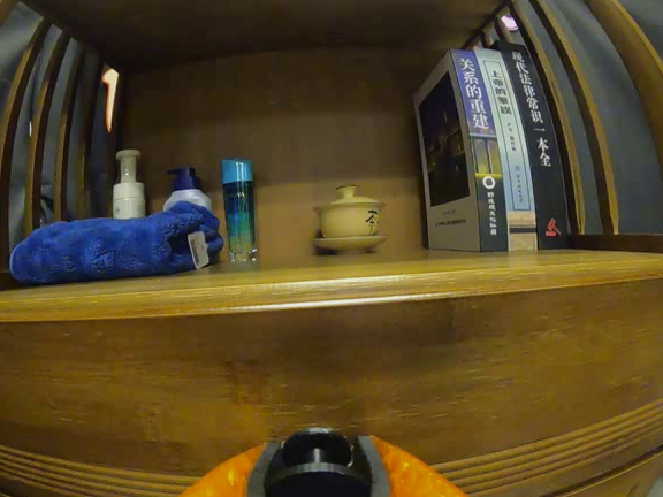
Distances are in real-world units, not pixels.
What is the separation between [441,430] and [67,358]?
0.526ft

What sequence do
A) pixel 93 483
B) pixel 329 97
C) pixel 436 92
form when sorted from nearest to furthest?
pixel 93 483
pixel 436 92
pixel 329 97

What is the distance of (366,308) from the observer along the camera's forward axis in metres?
0.129

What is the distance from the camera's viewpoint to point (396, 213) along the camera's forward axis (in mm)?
589

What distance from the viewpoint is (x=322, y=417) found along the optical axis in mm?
129

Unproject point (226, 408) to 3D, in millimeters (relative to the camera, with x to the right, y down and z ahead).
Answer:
(-40, 69, 126)

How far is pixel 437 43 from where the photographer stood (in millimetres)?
551

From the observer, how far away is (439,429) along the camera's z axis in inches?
5.19

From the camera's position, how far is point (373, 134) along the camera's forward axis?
588 millimetres

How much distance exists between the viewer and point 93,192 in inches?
18.70

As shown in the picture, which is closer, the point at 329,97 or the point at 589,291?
the point at 589,291

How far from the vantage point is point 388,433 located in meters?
0.131

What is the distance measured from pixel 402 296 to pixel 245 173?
0.473 m

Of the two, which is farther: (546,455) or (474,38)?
(474,38)

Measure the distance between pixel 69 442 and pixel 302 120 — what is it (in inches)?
23.00

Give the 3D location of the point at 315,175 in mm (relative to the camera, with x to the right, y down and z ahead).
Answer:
(-24, -134, 588)

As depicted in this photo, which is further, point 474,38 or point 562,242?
point 474,38

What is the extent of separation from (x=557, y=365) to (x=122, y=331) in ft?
0.589

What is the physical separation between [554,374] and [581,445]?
5.9 cm

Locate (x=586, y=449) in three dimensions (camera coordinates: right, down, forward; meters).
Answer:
(0.135, 0.111, 0.134)

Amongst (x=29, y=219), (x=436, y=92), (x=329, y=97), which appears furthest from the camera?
(x=329, y=97)

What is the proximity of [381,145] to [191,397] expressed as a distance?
0.546m

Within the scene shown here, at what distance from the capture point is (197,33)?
1.573 ft
